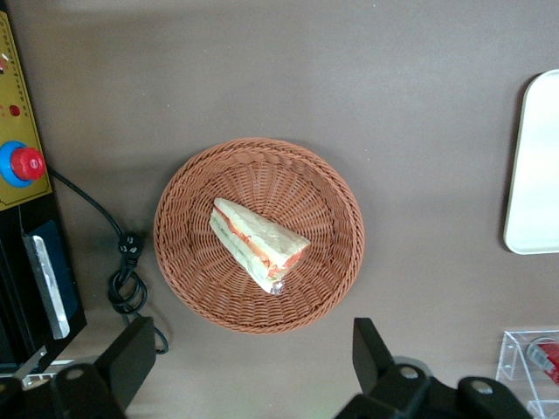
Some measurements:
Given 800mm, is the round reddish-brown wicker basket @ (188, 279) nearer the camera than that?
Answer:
Yes.
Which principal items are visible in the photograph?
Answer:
Basket, sandwich, black cable, red button, white tray, clear container
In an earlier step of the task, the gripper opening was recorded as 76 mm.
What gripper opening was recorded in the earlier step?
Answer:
76 mm
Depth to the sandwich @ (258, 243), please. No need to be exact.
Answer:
About 429mm.
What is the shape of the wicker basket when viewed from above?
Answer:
Round
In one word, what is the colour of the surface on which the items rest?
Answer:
Grey
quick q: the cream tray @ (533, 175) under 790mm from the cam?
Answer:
Yes.
